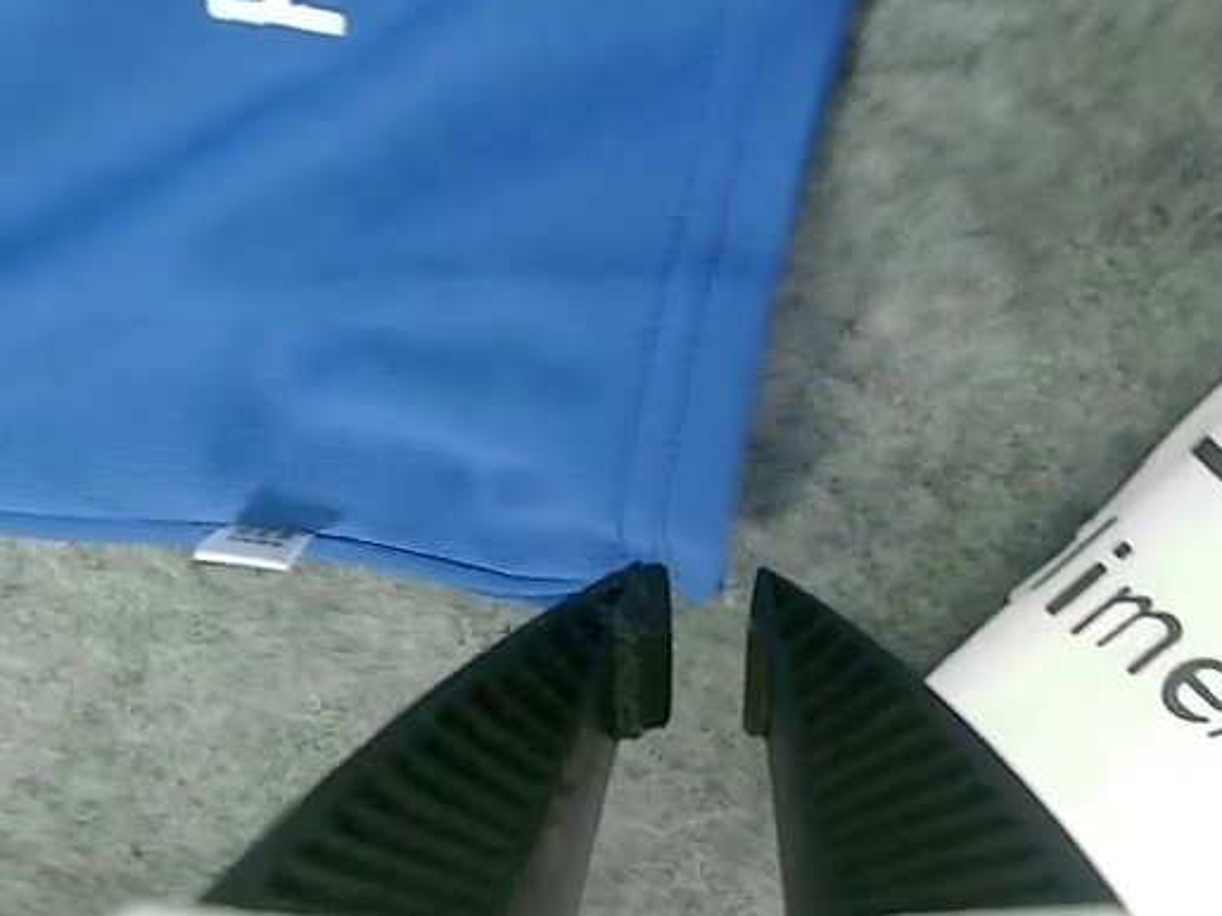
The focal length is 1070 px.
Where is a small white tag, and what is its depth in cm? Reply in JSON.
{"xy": [269, 549], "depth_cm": 20.2}
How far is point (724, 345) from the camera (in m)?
0.181
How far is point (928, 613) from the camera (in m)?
0.208
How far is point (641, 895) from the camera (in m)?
0.244
